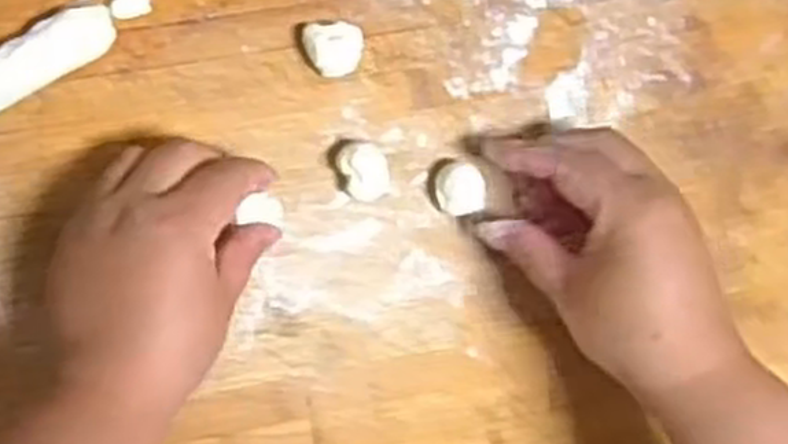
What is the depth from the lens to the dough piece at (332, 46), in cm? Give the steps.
Edge pixels: (300, 43), (364, 43)
Actual size across the line of sight ~ 3.0 cm
Apparent size = 364 - 300 = 64 px
Focal length ~ 1090 px
Distance from the camera = focal length * actual size / apparent size = 1090 * 3.0 / 64 = 51.1 cm
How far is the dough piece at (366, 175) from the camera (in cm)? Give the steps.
Edge pixels: (362, 141), (362, 203)
Actual size across the line of sight ~ 2.8 cm
Apparent size = 203 - 141 = 62 px
Distance from the camera = focal length * actual size / apparent size = 1090 * 2.8 / 62 = 49.2 cm
